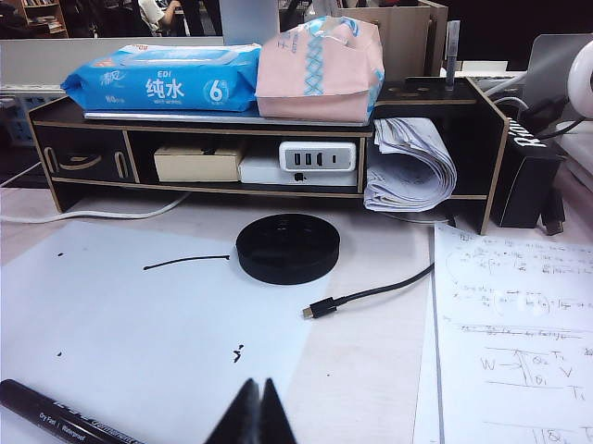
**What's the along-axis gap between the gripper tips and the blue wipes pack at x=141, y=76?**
36.7 cm

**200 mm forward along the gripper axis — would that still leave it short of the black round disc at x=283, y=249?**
yes

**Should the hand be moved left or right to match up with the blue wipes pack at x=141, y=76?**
left

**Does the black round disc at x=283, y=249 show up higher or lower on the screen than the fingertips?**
higher

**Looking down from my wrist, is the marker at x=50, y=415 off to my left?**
yes

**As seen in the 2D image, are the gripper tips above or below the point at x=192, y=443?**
above

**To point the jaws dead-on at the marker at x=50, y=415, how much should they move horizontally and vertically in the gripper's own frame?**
left by 14.1 cm, then down by 14.6 cm

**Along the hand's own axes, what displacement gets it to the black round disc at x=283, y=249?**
left by 1.4 cm, then down by 14.9 cm, then forward by 26.3 cm

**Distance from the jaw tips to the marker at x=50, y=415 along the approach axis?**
8.6 cm

